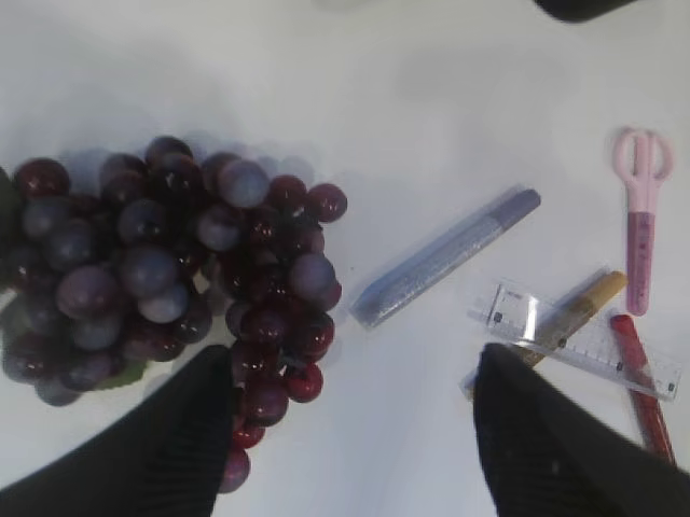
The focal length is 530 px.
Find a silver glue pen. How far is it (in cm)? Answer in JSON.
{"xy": [458, 245], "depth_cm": 29.0}
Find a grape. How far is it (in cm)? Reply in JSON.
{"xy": [243, 182], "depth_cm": 18.8}
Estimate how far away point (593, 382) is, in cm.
34.5
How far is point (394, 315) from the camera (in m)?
0.28
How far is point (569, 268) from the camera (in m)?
0.33
